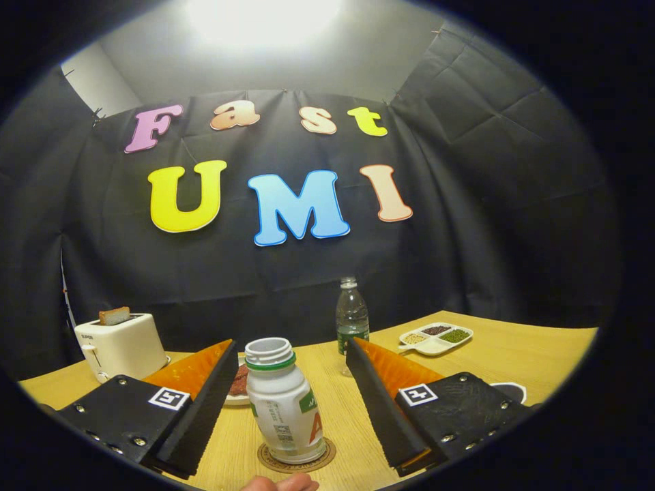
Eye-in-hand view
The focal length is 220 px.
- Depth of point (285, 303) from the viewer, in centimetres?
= 66.9
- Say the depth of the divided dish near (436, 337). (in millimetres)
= 428
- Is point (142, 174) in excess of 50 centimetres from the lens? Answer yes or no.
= yes
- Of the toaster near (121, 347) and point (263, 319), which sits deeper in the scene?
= point (263, 319)
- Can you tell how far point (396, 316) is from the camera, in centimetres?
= 77.6
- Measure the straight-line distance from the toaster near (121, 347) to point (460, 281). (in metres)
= 1.077
